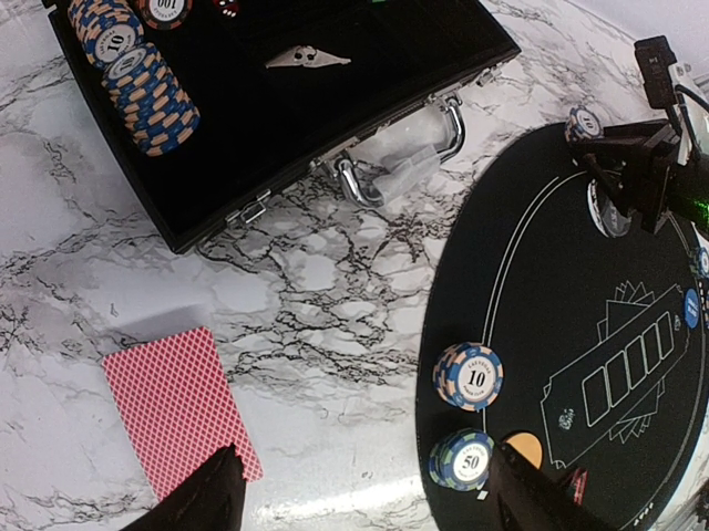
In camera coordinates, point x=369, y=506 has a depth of 208 millimetres.
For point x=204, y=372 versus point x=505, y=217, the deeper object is point x=505, y=217.
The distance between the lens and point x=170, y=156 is 174 millimetres.
